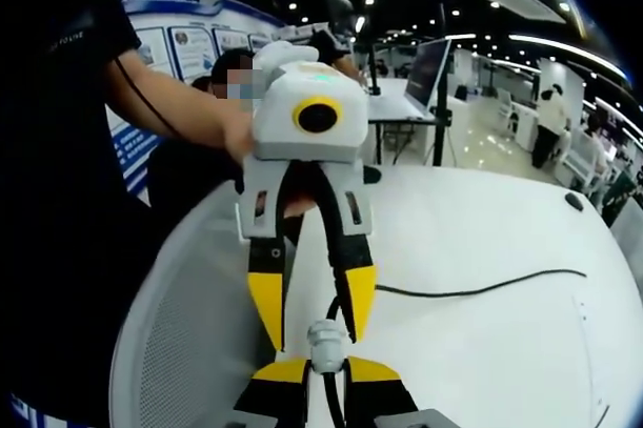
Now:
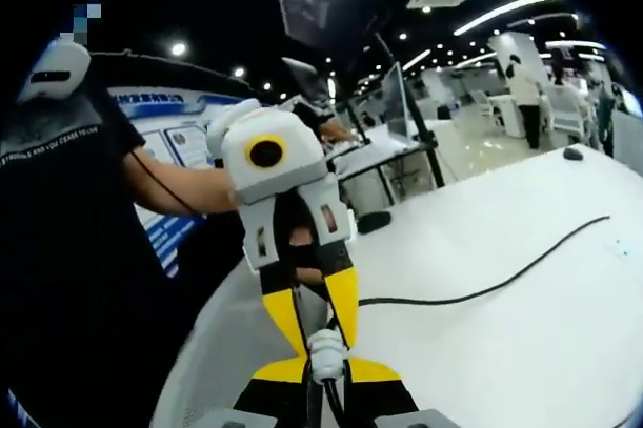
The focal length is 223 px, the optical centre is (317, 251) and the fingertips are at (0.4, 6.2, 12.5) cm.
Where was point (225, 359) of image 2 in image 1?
[186, 301]
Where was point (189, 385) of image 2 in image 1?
[149, 327]
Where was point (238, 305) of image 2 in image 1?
[203, 244]
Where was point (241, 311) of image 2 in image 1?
[205, 251]
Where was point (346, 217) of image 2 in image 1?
[369, 210]
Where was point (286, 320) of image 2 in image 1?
[268, 299]
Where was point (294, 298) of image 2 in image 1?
[283, 283]
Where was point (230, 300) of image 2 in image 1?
[196, 238]
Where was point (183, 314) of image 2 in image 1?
[147, 246]
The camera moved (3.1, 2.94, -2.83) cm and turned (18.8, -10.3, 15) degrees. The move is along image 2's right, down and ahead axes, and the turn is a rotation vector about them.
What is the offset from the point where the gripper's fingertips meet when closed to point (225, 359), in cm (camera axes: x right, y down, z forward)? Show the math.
In image 1: (186, 301)
Lens distortion: too large to triangulate
Estimated depth ≈ 25.2 cm
Right of the camera ≈ -12.2 cm
Down from the camera ≈ 14.3 cm
Offset = (right, down, depth) − fingertips = (-12.2, 14.3, 25.2) − (0.4, 6.2, 12.5) = (-12.6, 8.1, 12.7) cm
If I closed now, would that point be between the fingertips? no
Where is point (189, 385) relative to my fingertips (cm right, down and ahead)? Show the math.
In image 1: (149, 327)
Lens distortion: significant, but it mostly cancels in the depth
Corrected for the turn = (149, 327) rotated by (-18.8, 10.3, -15) degrees = (214, 450)
Shift in y = 450 − 385 = 65 px
Pixels from centre = 450 − 251 = 199 px
Depth = (focal length × move down − pixels from centre × move ahead) / shift = (223 × 2.94 − 199 × (-2.83)) / 65 = (655.62 − (-563.17)) / 65 = 1218.79 / 65 = 18.8 cm
Right of the camera ≈ -14.5 cm
Down from the camera ≈ 15.3 cm
Offset = (right, down, depth) − fingertips = (-14.5, 15.3, 18.8) − (0.4, 6.2, 12.5) = (-14.9, 9.1, 6.3) cm
If I closed now, would that point be between the fingertips? no
